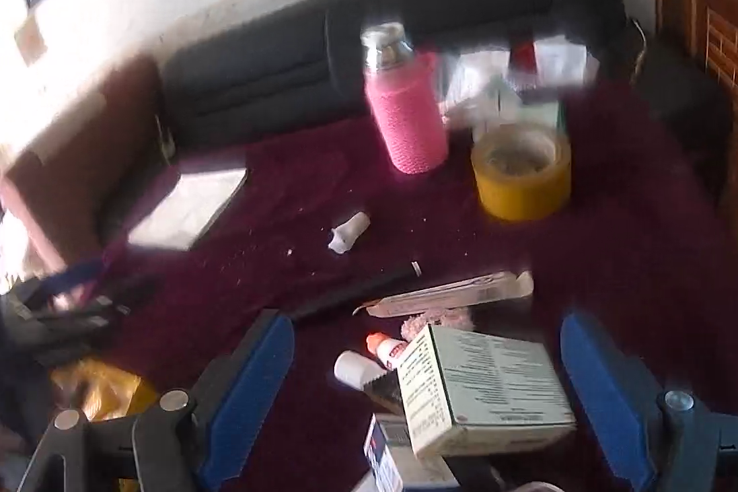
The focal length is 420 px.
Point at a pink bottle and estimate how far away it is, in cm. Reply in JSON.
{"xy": [410, 110], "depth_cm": 45.5}
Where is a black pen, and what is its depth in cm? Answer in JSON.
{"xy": [356, 291], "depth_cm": 38.6}
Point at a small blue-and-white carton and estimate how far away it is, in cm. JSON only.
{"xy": [398, 472], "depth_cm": 19.5}
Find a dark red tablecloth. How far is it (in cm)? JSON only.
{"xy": [613, 238], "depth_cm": 35.9}
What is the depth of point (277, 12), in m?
1.386
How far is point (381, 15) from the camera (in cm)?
128.0
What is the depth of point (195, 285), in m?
0.450
